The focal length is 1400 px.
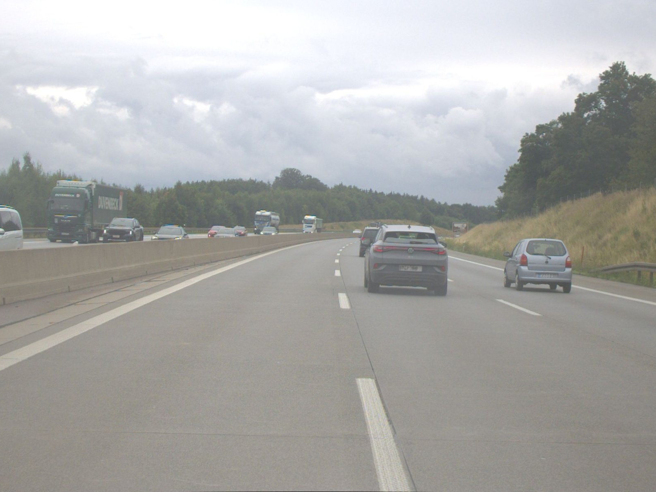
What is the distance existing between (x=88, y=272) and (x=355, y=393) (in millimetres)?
18966

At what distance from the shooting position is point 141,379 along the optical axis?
13421mm

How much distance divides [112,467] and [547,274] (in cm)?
2861

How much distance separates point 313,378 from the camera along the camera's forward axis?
545 inches

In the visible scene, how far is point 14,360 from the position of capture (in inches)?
585

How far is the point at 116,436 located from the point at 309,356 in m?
6.29

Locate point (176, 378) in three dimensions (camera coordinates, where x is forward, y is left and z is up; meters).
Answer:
(13.50, 1.46, -1.27)

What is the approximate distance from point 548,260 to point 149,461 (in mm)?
28415

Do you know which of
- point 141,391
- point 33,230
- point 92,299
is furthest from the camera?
point 33,230

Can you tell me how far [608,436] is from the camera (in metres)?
10.5

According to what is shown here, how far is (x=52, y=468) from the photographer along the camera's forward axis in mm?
8556

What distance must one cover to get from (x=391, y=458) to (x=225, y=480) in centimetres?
141

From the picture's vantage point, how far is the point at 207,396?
40.3 feet

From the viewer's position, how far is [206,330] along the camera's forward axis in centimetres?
1935

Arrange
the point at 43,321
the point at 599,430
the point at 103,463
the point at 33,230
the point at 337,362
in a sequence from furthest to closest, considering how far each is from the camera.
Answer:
the point at 33,230 → the point at 43,321 → the point at 337,362 → the point at 599,430 → the point at 103,463

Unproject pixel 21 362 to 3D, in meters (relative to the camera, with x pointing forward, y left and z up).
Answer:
(14.57, 3.18, -1.21)

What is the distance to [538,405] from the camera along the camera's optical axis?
1226 cm

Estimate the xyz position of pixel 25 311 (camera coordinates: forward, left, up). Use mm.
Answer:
(22880, 4940, -1061)

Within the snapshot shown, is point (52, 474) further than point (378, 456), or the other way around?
point (378, 456)

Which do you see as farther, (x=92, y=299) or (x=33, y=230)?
(x=33, y=230)

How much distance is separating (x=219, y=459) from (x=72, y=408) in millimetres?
2626

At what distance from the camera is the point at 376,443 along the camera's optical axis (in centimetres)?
986

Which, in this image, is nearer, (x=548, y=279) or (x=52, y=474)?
(x=52, y=474)
